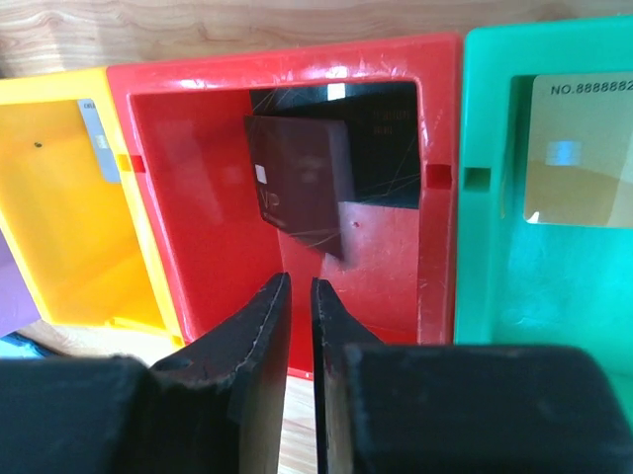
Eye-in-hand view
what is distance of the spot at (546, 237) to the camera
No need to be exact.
Around 18 centimetres.

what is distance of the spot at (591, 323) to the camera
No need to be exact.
Around 19 centimetres.

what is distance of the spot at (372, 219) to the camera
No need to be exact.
Around 22 centimetres.

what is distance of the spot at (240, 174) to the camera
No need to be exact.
Around 20 centimetres.

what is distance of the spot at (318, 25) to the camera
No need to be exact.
Around 19 centimetres.

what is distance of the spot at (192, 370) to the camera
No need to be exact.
Around 7 centimetres.

